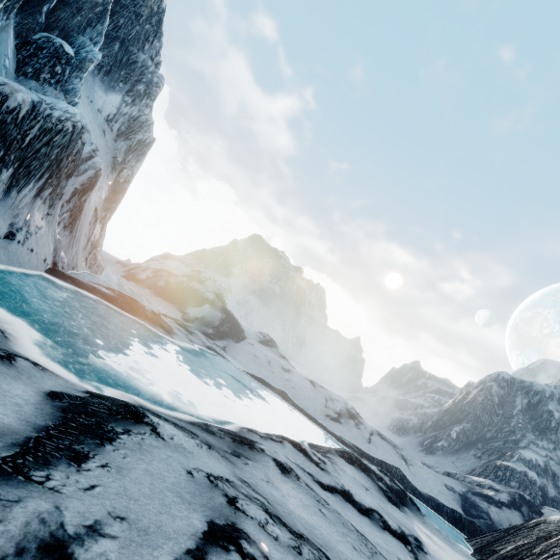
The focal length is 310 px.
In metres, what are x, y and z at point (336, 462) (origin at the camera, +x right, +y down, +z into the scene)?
(2.41, 7.69, 13.10)

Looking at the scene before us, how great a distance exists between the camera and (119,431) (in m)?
4.19

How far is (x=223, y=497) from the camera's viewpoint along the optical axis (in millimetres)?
3791

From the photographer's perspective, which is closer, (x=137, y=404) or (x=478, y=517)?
(x=137, y=404)

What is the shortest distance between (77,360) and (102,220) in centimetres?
1993

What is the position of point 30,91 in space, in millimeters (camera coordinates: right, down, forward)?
(-8533, -6462, 10580)

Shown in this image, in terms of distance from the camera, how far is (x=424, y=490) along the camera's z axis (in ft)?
86.6

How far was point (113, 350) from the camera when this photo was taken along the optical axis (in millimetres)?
10523

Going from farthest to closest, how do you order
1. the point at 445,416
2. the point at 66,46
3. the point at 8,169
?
the point at 445,416 → the point at 66,46 → the point at 8,169

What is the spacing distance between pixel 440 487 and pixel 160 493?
110ft

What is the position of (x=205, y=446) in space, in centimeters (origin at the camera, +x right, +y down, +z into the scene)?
(-125, 281, 525)

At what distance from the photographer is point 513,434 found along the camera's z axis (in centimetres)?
4481

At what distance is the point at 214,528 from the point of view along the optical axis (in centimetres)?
312

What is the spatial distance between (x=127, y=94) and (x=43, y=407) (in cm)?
2687

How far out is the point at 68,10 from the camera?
12251mm

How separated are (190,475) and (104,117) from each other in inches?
990

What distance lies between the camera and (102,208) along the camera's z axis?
77.0ft

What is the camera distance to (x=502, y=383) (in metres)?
52.5

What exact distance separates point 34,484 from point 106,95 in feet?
87.9

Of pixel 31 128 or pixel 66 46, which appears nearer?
pixel 31 128

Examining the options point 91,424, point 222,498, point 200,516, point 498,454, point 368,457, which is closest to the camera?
point 200,516

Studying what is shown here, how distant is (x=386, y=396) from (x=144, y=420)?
69.3 meters
